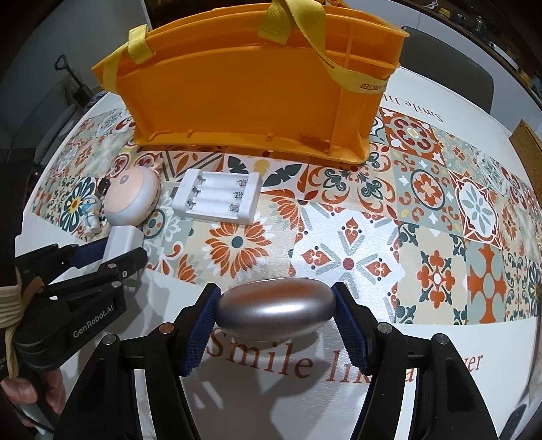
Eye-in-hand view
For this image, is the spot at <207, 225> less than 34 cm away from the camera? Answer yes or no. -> yes
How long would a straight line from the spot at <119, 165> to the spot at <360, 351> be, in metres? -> 0.326 m
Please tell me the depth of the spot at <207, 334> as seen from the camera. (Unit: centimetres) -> 8.7 cm
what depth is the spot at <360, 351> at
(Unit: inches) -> 2.5 in
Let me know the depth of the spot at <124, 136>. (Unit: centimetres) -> 27.0 cm
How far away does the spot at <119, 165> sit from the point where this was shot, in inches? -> 9.2 in
